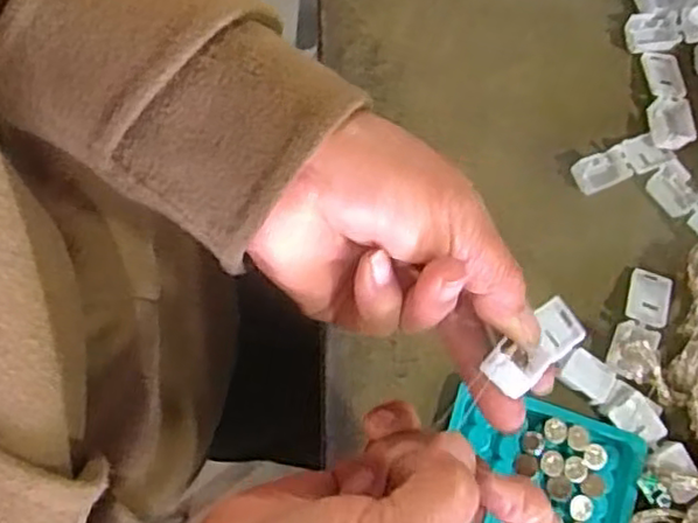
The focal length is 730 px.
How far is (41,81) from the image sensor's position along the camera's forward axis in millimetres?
234

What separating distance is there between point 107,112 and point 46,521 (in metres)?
0.12

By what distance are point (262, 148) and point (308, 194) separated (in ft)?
0.07

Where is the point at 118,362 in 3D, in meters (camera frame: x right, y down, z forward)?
(-0.110, 0.048, 0.350)

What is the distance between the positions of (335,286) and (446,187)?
54mm

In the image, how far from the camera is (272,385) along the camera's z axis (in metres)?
0.51

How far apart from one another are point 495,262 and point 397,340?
110 mm

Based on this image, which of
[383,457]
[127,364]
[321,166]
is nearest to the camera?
[321,166]

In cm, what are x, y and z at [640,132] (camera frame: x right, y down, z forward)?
(15.2, -6.7, 38.2)

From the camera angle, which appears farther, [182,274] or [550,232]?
[182,274]

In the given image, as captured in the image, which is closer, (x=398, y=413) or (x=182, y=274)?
(x=398, y=413)

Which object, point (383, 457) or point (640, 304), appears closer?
point (383, 457)

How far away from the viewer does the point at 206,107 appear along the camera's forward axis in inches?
9.03

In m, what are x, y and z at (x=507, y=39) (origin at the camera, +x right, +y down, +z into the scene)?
(0.083, -0.117, 0.384)

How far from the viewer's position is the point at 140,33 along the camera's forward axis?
0.739 feet

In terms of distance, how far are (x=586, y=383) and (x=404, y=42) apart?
192 millimetres

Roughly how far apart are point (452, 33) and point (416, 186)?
0.573ft

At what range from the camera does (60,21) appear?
226mm

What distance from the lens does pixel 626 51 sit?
0.39 metres

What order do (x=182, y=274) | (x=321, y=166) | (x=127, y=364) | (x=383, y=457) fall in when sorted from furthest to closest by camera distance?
1. (x=182, y=274)
2. (x=127, y=364)
3. (x=383, y=457)
4. (x=321, y=166)

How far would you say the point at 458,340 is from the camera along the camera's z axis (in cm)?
26.6

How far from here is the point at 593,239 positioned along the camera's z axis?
36.8 cm

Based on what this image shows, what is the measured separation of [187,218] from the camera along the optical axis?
0.24 m
